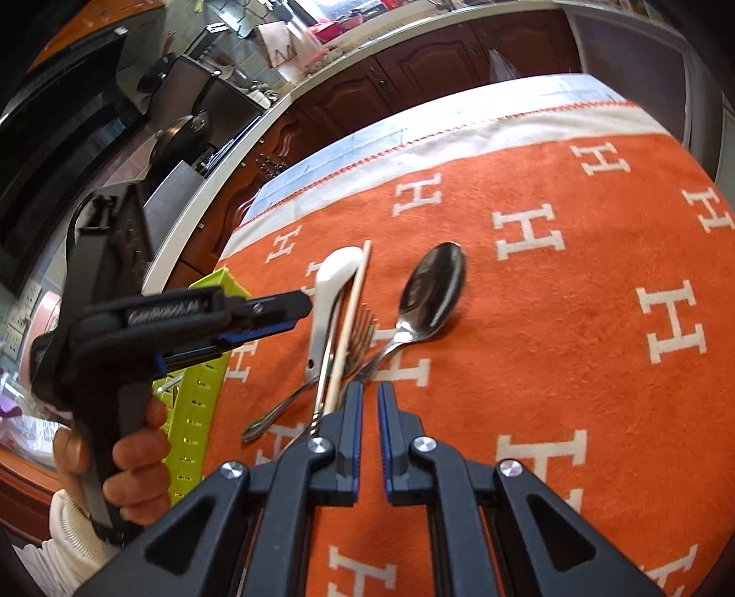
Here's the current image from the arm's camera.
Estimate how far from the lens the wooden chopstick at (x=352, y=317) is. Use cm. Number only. 19.4
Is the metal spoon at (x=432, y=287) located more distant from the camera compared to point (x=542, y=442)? Yes.
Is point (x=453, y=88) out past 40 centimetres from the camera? Yes.
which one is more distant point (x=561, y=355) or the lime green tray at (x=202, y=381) lime green tray at (x=202, y=381)
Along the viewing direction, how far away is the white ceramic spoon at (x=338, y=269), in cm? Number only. 21.5
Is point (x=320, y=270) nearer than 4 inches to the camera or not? No.
